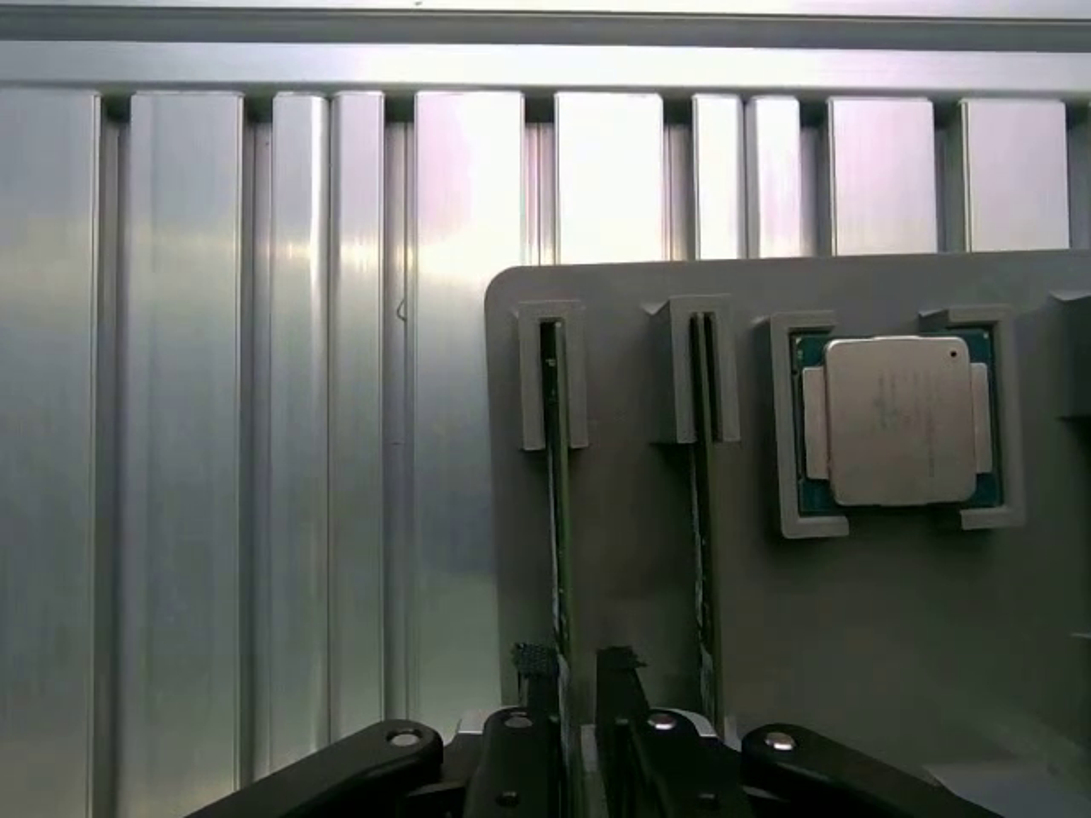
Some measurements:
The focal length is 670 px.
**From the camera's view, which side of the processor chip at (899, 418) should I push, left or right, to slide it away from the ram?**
left

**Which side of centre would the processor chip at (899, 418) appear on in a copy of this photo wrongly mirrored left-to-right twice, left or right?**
right

